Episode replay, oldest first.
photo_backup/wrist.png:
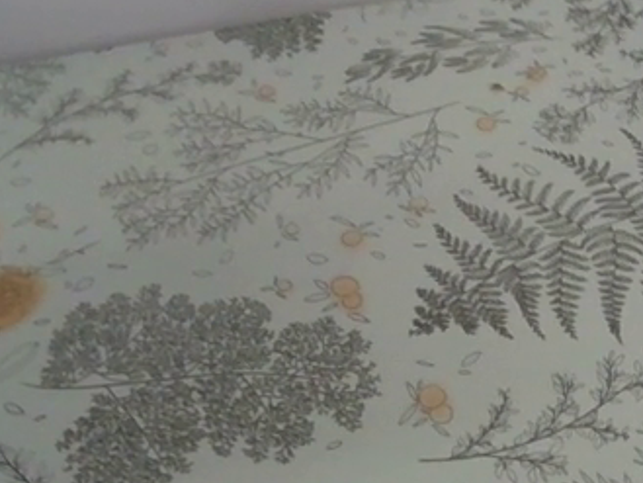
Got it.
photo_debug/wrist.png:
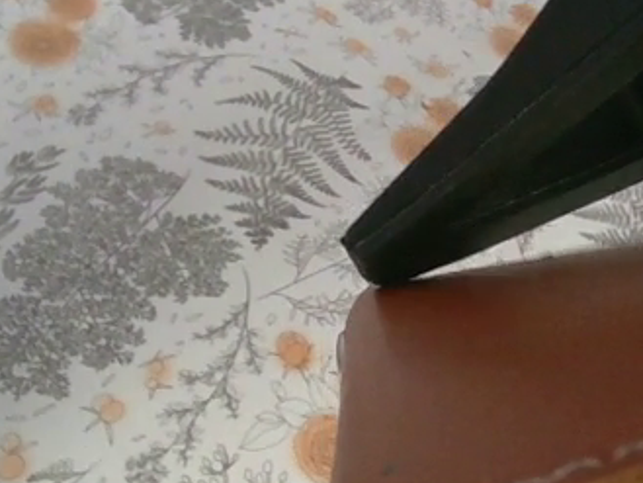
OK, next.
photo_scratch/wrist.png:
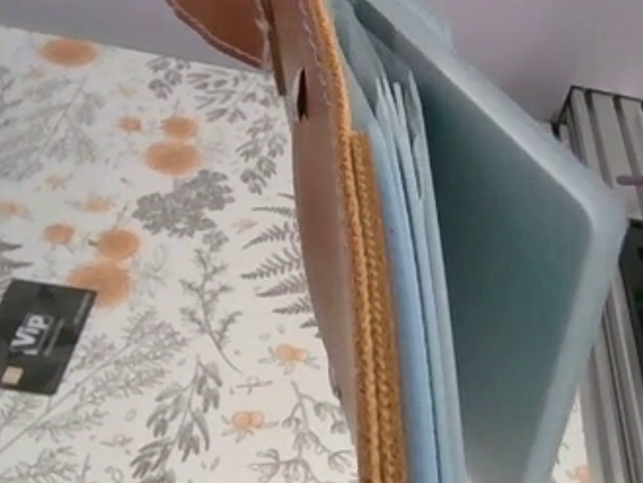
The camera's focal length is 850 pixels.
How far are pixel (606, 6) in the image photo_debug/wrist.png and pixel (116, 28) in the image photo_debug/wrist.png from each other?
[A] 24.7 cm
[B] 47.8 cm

[B]

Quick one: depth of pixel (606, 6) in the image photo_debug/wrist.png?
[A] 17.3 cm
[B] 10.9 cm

[B]

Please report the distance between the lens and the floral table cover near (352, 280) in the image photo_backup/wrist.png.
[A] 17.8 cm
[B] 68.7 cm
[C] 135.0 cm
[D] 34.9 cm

[D]

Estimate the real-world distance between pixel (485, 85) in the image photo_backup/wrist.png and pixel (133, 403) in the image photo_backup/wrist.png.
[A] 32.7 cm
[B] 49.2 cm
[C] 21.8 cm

[C]

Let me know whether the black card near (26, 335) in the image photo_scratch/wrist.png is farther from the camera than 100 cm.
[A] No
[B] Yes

[A]

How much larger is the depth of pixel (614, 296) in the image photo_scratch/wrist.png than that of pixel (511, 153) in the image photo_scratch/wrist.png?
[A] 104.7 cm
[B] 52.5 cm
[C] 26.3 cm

[B]

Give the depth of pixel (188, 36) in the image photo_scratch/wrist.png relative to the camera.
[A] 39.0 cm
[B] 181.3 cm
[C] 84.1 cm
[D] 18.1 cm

[C]

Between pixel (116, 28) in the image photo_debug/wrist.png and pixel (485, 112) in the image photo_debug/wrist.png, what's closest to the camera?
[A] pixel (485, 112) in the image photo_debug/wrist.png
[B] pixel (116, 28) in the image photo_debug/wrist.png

[A]

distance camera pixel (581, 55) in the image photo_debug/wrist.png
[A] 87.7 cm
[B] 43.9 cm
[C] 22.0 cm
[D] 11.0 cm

[D]

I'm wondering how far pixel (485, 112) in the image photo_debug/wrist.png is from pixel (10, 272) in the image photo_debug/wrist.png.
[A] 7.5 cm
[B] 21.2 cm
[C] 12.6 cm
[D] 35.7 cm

[D]

